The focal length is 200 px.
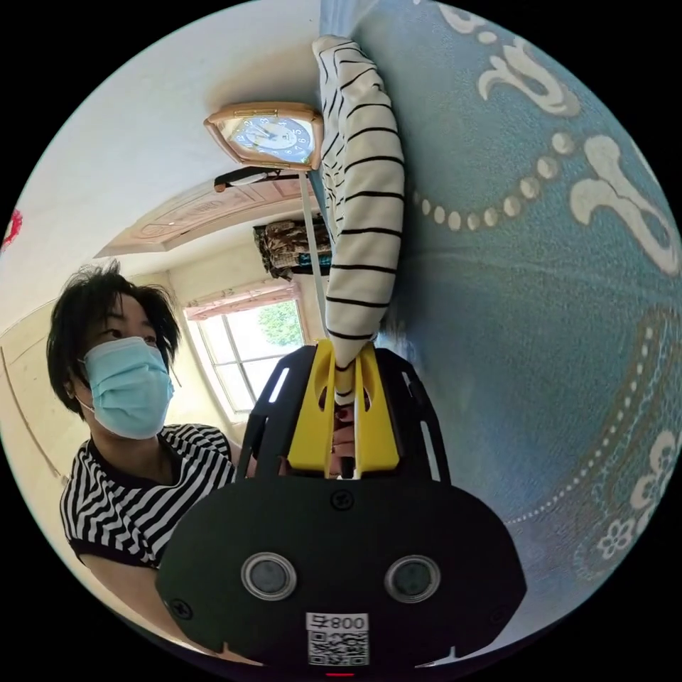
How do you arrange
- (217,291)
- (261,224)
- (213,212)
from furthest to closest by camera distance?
1. (217,291)
2. (261,224)
3. (213,212)

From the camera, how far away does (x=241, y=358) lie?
4016mm

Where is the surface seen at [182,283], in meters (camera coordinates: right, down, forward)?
(-3.192, -1.262, 3.064)

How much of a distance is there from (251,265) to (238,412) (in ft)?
12.109

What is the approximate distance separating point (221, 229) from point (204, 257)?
1547mm

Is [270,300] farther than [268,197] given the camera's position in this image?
Yes

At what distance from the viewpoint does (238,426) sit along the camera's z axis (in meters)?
4.612

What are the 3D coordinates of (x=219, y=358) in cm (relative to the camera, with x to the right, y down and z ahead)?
(-279.0, 24.3, 397.7)

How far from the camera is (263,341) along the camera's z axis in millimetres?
3888

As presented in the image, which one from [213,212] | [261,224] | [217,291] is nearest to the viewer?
[213,212]

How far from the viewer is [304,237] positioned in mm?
2090

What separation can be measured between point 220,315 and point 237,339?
0.634 meters

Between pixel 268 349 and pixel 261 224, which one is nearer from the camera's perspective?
pixel 261 224

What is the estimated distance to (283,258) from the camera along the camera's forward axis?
7.494ft

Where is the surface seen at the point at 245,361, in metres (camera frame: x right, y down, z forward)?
(-2.138, 0.314, 4.051)

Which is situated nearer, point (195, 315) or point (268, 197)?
point (268, 197)

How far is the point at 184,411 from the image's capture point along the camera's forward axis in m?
3.294

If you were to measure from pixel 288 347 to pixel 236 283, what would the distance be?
1604mm

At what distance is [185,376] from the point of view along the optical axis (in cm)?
338.6

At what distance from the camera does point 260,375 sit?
14.090 ft

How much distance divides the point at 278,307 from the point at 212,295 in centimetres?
133.8

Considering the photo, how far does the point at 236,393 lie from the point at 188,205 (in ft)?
14.143

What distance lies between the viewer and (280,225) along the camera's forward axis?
6.831 feet
